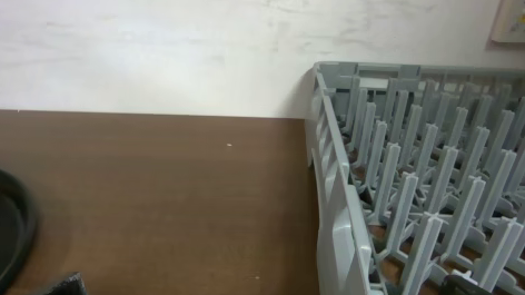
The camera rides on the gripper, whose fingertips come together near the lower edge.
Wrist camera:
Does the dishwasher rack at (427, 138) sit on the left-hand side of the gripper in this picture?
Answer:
nope
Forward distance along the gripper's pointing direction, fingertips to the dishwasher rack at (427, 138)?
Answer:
0.279 metres
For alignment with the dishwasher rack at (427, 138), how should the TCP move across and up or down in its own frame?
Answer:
right 0.175 metres; down 0.065 metres
